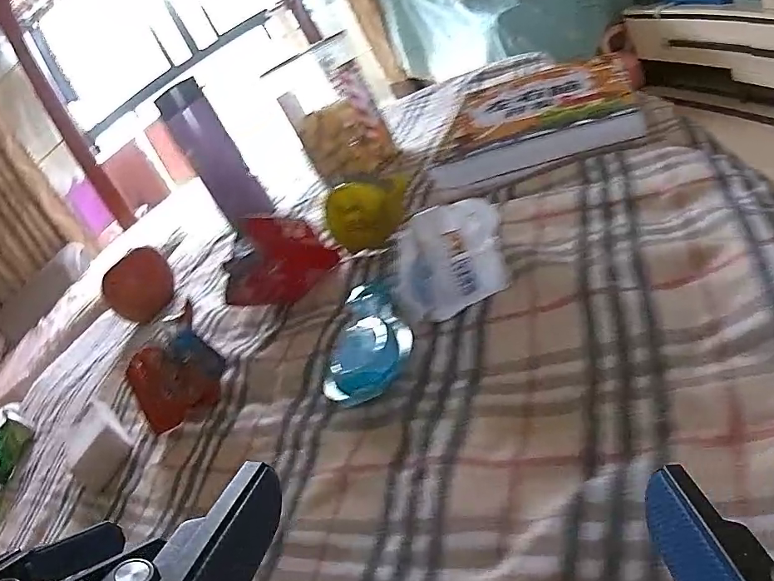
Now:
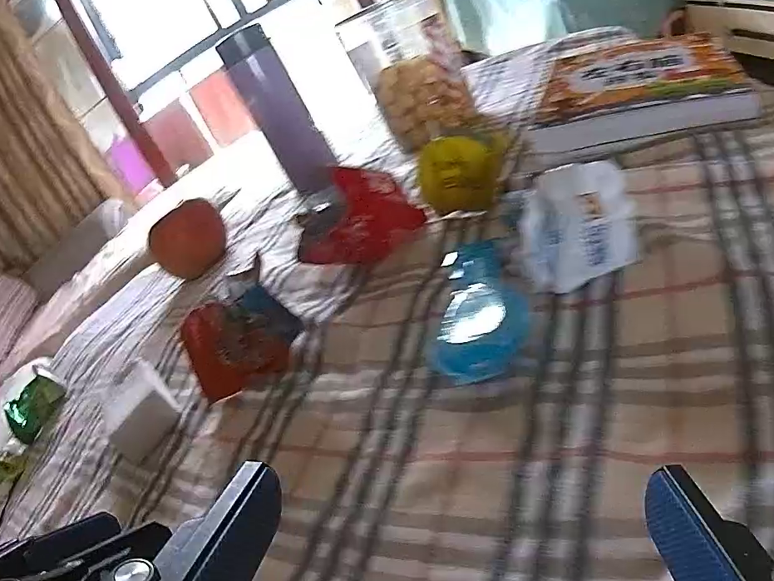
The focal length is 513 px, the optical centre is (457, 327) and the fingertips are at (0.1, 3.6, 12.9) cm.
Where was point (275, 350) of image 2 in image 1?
[206, 386]
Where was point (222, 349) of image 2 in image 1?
[163, 386]
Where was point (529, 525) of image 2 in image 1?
[398, 524]
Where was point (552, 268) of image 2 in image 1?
[427, 300]
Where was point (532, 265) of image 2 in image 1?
[408, 298]
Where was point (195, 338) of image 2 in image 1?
[141, 378]
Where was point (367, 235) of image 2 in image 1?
[284, 277]
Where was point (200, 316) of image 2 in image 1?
[141, 359]
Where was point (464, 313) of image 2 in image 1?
[352, 345]
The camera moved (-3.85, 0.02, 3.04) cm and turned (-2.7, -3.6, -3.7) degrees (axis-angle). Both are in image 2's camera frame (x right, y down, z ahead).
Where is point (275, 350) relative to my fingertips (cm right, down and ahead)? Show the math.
In image 1: (206, 386)
Lens distortion: too large to triangulate
Depth by eye ≈ 27.8 cm
Right of the camera ≈ -10.3 cm
Down from the camera ≈ 1.4 cm
Offset = (right, down, depth) − fingertips = (-10.3, 1.4, 27.8) − (0.1, 3.6, 12.9) = (-10.4, -2.2, 14.9) cm
Would the fingertips close on that exact spot? no
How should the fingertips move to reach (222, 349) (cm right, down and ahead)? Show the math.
In image 1: (163, 386)
Lens distortion: too large to triangulate
Depth by eye ≈ 28.0 cm
Right of the camera ≈ -13.9 cm
Down from the camera ≈ 1.3 cm
Offset = (right, down, depth) − fingertips = (-13.9, 1.3, 28.0) − (0.1, 3.6, 12.9) = (-14.0, -2.3, 15.1) cm
Would the fingertips close on that exact spot? no
